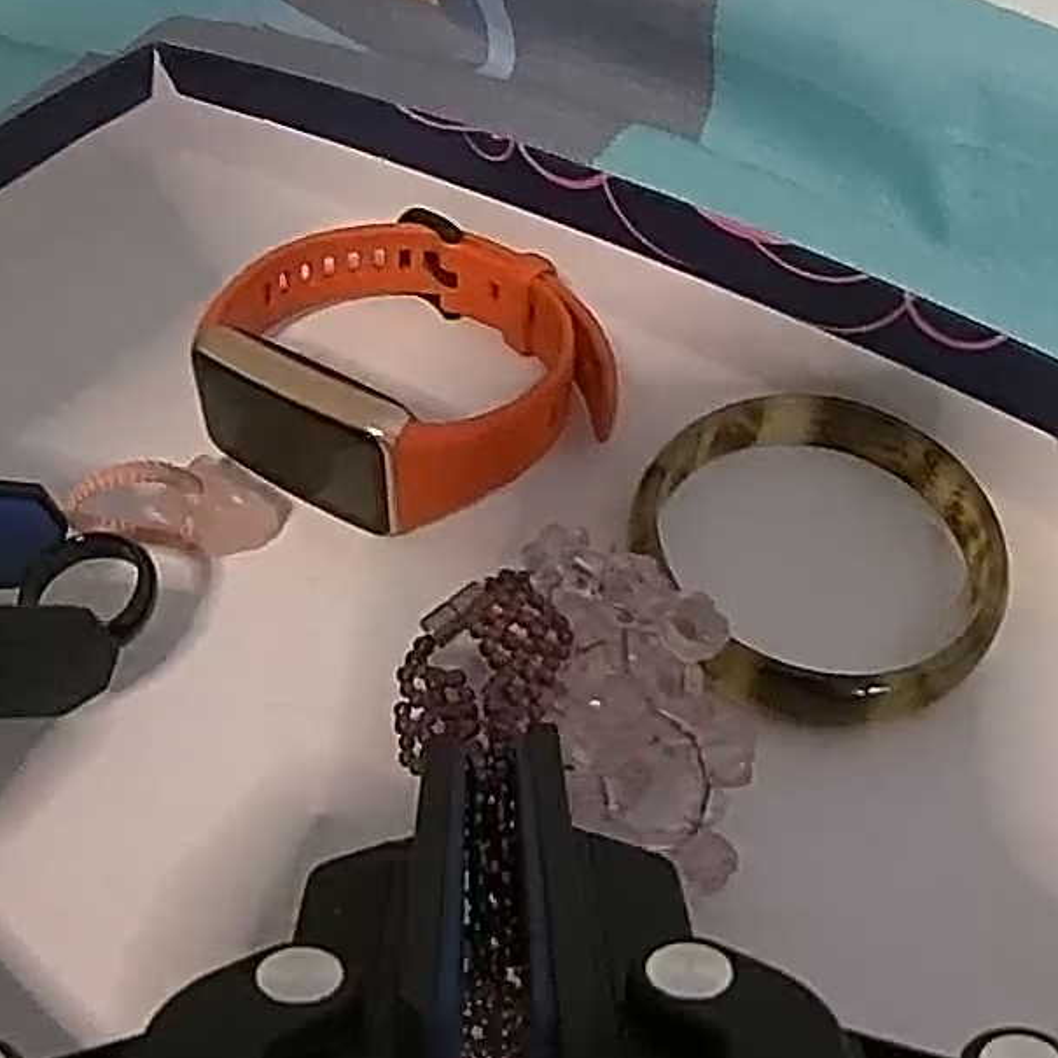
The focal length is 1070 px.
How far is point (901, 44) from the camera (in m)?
0.227
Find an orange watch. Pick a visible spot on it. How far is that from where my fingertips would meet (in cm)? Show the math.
Where the fingertips would meet: at (487, 797), depth ~ 12.9 cm
Orange watch: at (333, 441), depth ~ 16.0 cm
Ahead = object depth - fingertip depth = 16.0 - 12.9 = 3.1 cm
Right of the fingertips ~ -2.3 cm
Down from the fingertips ~ -4.6 cm
Straight-line distance = sqrt(ahead**2 + right**2 + down**2) = sqrt(3.1**2 + (-2.3)**2 + (-4.6)**2) = 6.0 cm
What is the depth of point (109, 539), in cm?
15.8
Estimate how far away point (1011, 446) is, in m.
0.164
